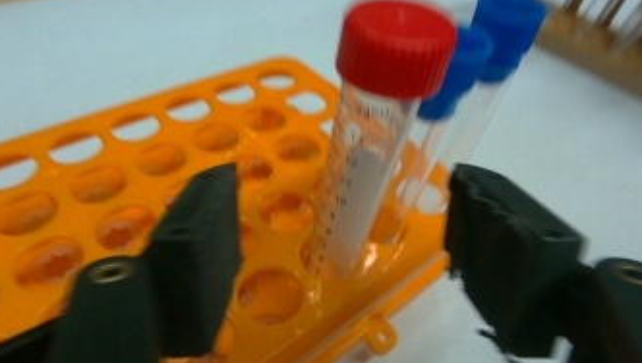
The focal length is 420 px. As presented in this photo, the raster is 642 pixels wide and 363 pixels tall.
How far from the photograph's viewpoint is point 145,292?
0.202 feet

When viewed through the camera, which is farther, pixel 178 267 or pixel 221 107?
pixel 221 107

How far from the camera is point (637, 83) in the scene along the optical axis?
0.316m

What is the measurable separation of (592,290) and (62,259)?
0.436 feet

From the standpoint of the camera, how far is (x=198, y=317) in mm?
73

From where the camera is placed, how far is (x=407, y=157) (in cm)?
10.7

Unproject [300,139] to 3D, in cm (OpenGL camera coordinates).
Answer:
(-0.8, 1.7, -16.9)

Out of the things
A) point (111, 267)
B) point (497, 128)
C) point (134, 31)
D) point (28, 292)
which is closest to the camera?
point (111, 267)

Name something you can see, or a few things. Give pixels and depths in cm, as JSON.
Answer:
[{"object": "orange plastic rack", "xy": [41, 230], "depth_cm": 12.4}, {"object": "red screw cap", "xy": [397, 49], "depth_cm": 7.0}]

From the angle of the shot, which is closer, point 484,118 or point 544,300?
point 544,300

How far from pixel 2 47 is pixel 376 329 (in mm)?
297

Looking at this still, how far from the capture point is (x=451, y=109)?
102 millimetres

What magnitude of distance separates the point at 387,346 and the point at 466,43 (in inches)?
4.05

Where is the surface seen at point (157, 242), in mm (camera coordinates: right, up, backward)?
(-27, -10, -69)

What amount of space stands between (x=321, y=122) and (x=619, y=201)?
178mm

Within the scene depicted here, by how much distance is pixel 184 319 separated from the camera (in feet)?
0.240

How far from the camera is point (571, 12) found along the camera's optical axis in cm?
38.0

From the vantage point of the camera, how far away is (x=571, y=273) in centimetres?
7.2
